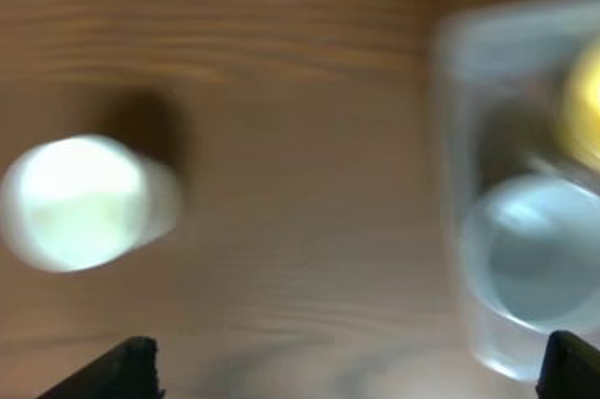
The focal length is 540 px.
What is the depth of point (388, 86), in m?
0.38
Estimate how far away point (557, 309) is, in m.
0.27
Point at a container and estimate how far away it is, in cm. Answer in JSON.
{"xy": [467, 40], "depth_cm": 37.2}
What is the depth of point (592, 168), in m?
0.36
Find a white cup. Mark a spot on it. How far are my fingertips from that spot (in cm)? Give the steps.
Where the fingertips would meet: at (333, 362), depth ≈ 9.5 cm
White cup: at (79, 201), depth ≈ 32.8 cm
Forward = object depth − fingertip depth = 32.8 − 9.5 = 23.3 cm
Right of the fingertips ≈ -15.8 cm
Down from the fingertips ≈ -1.6 cm
Total distance = √(forward² + right² + down²) = √(23.3² + (-15.8)² + (-1.6)²) = 28.2 cm
